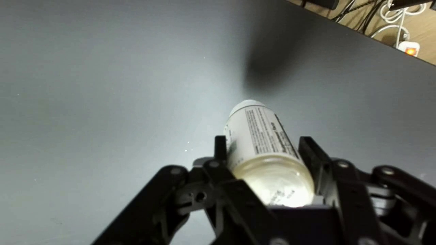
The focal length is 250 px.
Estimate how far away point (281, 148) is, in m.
0.143
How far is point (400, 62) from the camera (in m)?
0.281
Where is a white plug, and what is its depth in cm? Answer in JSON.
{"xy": [406, 46], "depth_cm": 111.4}
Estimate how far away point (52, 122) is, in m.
0.347
